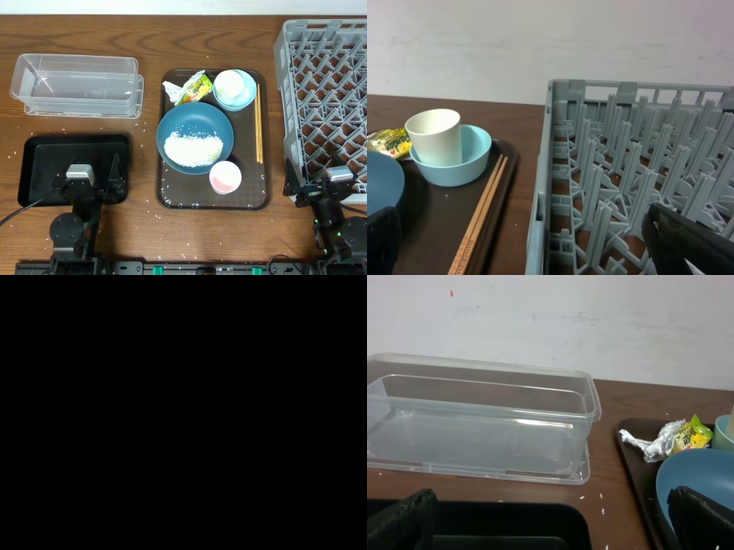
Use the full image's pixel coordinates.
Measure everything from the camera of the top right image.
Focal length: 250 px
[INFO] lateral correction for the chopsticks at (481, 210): Left
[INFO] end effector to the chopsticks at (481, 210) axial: 0.174 meters
